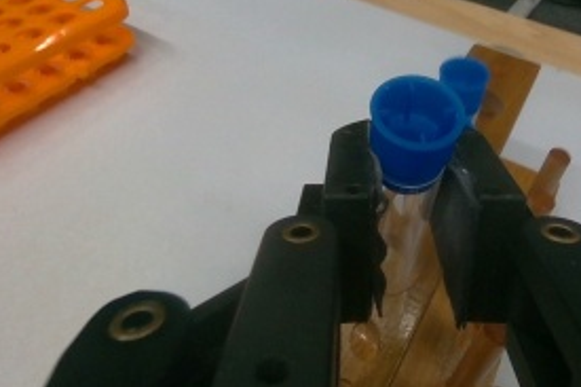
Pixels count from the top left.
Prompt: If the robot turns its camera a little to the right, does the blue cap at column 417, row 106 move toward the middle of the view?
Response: Yes

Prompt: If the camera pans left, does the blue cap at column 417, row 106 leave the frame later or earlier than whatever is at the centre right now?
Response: Earlier

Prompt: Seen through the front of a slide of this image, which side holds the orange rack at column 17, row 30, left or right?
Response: Left

